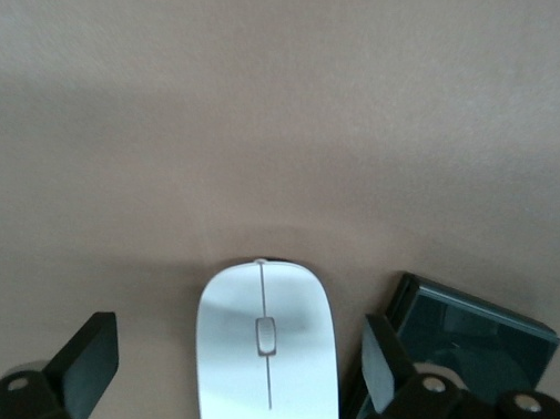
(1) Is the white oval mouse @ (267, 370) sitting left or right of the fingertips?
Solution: That's right.
